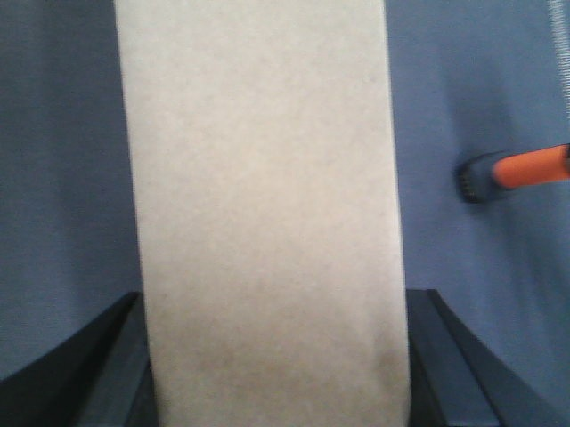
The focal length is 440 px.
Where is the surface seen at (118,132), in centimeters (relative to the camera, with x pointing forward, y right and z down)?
(30.4, -10.9, -4.3)

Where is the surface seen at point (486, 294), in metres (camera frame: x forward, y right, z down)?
(0.457, 0.213, 0.101)

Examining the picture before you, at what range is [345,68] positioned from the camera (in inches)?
3.40

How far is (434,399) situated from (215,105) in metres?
0.062

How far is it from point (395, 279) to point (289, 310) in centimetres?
2.1

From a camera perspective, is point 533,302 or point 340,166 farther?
point 533,302

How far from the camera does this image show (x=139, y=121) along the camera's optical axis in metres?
0.086

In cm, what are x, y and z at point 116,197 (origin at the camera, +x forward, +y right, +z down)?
(29.7, -10.9, 0.1)

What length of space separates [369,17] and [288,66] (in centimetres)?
1.9

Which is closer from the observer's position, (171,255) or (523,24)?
(171,255)

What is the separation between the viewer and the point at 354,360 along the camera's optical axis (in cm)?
8.1

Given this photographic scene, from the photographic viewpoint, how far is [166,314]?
0.083m

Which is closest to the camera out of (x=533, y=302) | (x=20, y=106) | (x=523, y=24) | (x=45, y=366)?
(x=45, y=366)

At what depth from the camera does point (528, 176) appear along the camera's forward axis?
43.2 centimetres

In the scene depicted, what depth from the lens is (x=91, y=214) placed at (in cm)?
28.9

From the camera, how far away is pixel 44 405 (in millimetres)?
61

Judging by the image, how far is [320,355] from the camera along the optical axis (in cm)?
8.1

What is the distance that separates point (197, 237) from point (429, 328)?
4.7 centimetres

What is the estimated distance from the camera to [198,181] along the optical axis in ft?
0.276

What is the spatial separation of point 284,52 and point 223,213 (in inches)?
1.31

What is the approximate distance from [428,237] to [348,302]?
37.1 cm

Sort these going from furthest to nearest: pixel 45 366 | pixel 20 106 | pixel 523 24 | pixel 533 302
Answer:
1. pixel 523 24
2. pixel 533 302
3. pixel 20 106
4. pixel 45 366

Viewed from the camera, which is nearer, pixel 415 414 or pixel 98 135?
pixel 415 414
